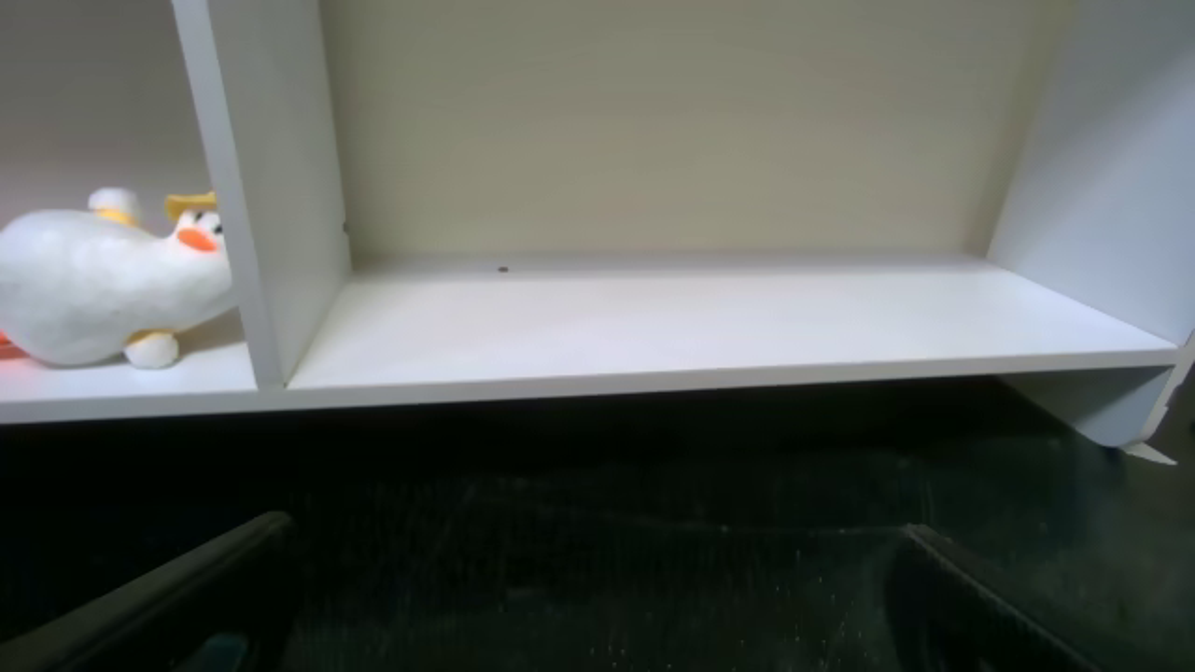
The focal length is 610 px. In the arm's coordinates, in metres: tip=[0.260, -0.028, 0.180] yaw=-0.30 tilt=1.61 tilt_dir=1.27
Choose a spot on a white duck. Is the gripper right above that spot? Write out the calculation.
White duck: at (109, 288)
Spot straight below the gripper: below the picture
Gap right in the picture ≈ -0.229 m
Gap up in the picture ≈ 0.185 m
Picture right, in the arm's axes = (cos(yaw), sin(yaw)) = (cos(-0.30), sin(-0.30)) = (0.955, -0.296)
Picture up, in the arm's axes = (-sin(yaw), cos(yaw)) = (0.296, 0.955)
Move = gap right × picture right + gap up × picture up = -0.229 × (0.955, -0.296) + 0.185 × (0.296, 0.955) = (-0.164, 0.244) m
New position = tip + move = (0.260, -0.028) + (-0.164, 0.244) = (0.096, 0.216) m
Length of the move = √((-0.164)² + 0.244²) = 0.294 m
Lined up (within 0.02 m)? 0.294 ≥ 0.02, so no
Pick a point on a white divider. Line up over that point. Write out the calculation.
White divider: at (251, 38)
Spot straight below the gripper: below the picture
Gap right in the picture ≈ -0.157 m
Gap up in the picture ≈ 0.225 m
Picture right, in the arm's axes = (cos(yaw), sin(yaw)) = (cos(-0.30), sin(-0.30)) = (0.955, -0.296)
Picture up, in the arm's axes = (-sin(yaw), cos(yaw)) = (0.296, 0.955)
Move = gap right × picture right + gap up × picture up = -0.157 × (0.955, -0.296) + 0.225 × (0.296, 0.955) = (-0.083, 0.261) m
New position = tip + move = (0.260, -0.028) + (-0.083, 0.261) = (0.177, 0.233) m
Length of the move = √((-0.083)² + 0.261²) = 0.274 m
Lined up already (within 0.02 m)? 0.274 ≥ 0.02, so no
